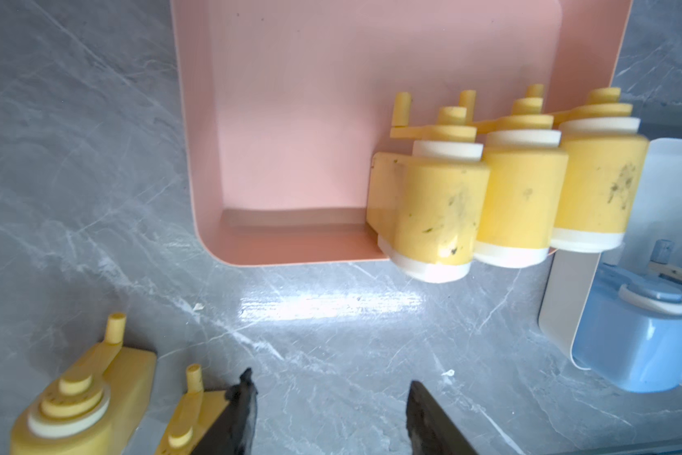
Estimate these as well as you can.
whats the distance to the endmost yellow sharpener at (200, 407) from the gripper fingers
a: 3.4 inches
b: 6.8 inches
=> b: 6.8 inches
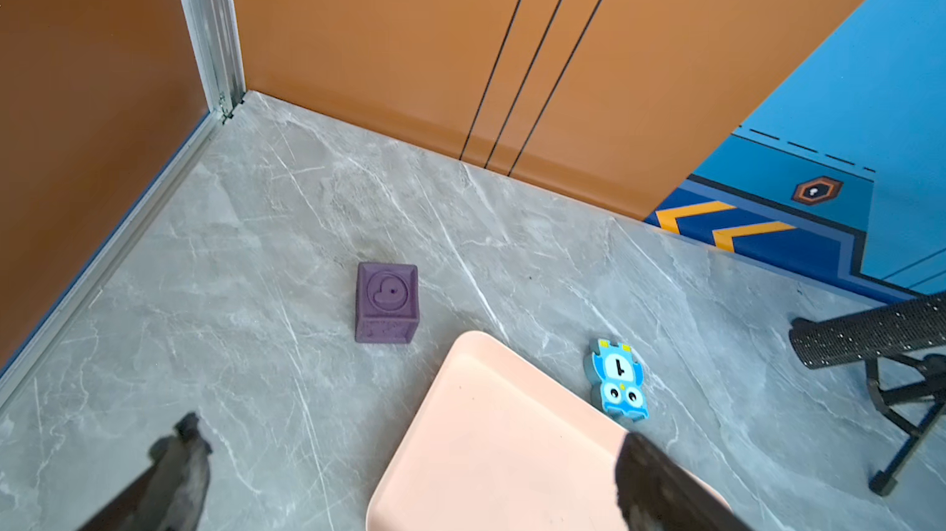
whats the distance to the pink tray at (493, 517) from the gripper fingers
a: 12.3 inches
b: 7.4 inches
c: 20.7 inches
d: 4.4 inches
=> a: 12.3 inches
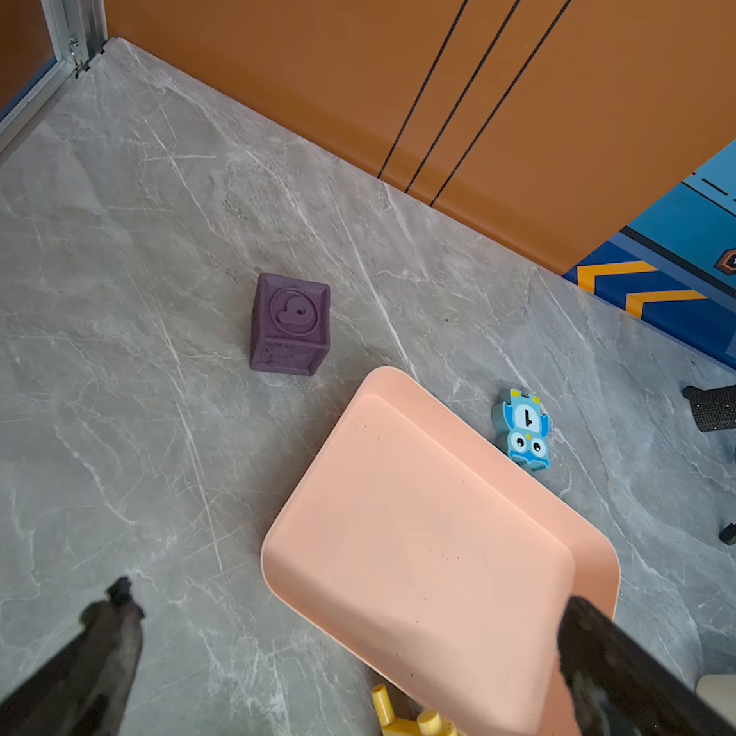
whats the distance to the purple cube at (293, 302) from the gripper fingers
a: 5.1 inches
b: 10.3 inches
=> b: 10.3 inches
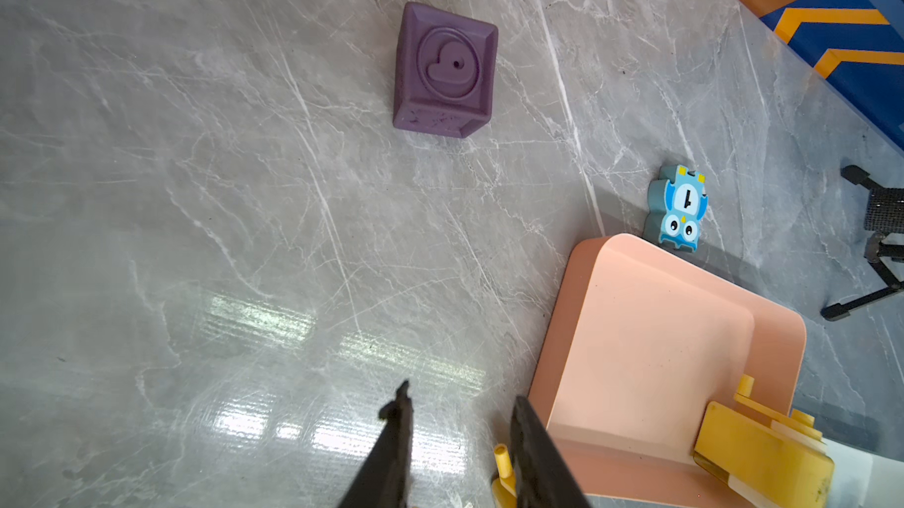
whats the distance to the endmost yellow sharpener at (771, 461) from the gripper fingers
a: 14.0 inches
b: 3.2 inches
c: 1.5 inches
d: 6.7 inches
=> a: 14.0 inches
